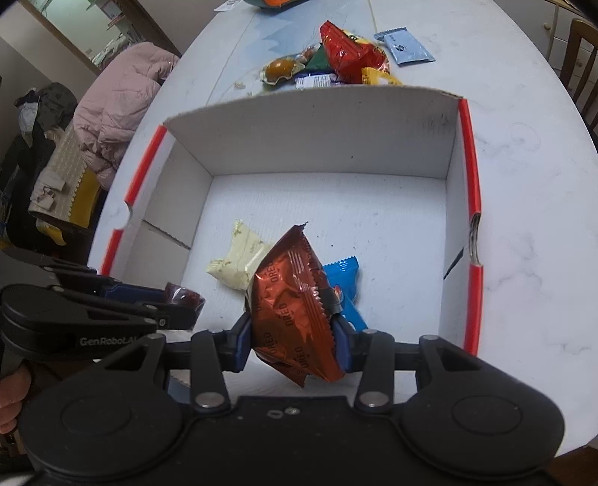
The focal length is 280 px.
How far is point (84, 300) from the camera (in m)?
0.117
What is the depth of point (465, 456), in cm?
3.4
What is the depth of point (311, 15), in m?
0.428
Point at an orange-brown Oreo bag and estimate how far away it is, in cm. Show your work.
Position in the image: (291, 297)
Opposite edges: (251, 311), (338, 301)
Size in the image = √((338 − 251)² + (311 − 301)²) = 88 px
Physical size ≈ 4.2 cm
Distance = focal length × physical size / size in the image = 280 × 4.2 / 88 = 13.4 cm
